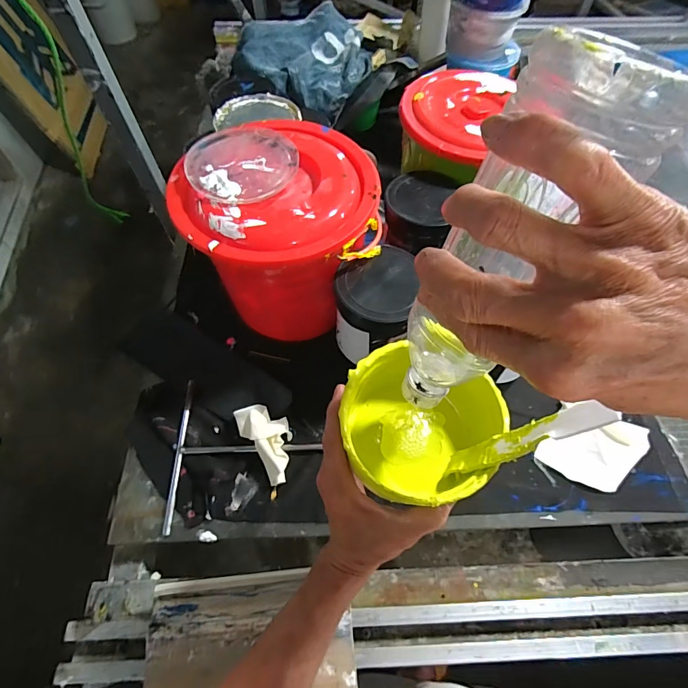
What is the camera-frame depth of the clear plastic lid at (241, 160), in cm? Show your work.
Edges: (183, 172), (299, 157)
True size parallel to the image plane ≈ 13.2 cm
Apparent size = sqrt((299 - 183)^2 + (172 - 157)^2) = 117 px
Focal length ≈ 400 px
Distance = focal length * true size / apparent size = 400 * 13.2 / 117 = 45.1 cm
